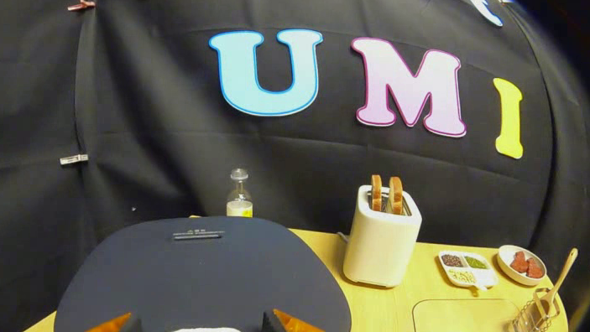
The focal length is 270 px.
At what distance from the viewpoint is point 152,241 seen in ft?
0.687

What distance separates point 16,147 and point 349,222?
3.302ft

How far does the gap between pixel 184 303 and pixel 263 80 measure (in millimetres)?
680

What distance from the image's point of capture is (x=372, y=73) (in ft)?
2.224

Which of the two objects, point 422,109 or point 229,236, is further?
point 422,109

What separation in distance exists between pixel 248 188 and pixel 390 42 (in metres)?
0.644

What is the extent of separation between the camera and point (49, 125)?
0.570 m

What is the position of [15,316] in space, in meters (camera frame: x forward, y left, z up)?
(0.327, 0.791, -0.488)

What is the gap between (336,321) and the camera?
14.8 cm

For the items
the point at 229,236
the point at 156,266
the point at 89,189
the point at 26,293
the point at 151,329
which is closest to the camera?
the point at 151,329

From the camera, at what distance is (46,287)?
1.574 feet

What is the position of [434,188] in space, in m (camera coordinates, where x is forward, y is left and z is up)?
(0.711, -0.417, -0.050)

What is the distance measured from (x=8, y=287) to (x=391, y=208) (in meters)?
1.030

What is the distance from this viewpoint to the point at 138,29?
706 millimetres

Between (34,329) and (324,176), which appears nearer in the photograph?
(34,329)

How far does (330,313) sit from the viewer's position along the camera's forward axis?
154 mm

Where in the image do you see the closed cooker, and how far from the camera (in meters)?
(201,290), 0.157 meters

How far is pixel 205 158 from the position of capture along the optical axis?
0.736 m
